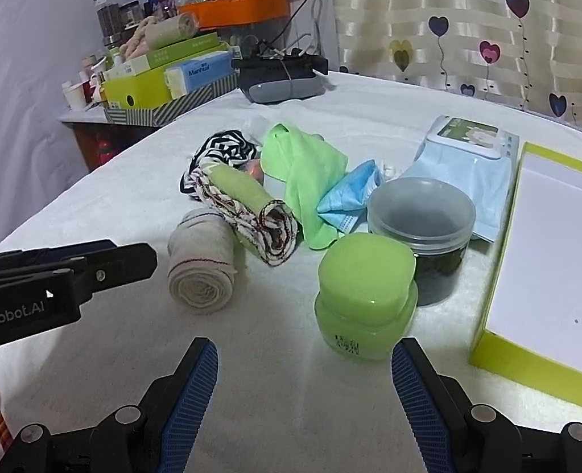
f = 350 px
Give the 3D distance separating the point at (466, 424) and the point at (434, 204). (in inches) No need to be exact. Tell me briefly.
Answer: Taking depth into account, the point at (466, 424) and the point at (434, 204) are 6 inches apart.
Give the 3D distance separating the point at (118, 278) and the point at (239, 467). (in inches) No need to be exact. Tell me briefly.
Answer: Taking depth into account, the point at (118, 278) and the point at (239, 467) are 4 inches apart.
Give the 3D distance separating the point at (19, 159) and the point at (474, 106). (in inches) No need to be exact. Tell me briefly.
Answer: Taking depth into account, the point at (19, 159) and the point at (474, 106) are 51 inches apart.
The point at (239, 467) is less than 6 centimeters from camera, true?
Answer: no
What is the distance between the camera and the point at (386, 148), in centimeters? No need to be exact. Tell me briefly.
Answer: The point at (386, 148) appears at a camera distance of 40 centimeters.
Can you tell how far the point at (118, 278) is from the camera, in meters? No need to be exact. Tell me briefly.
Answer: The distance between the lens and the point at (118, 278) is 0.15 meters.
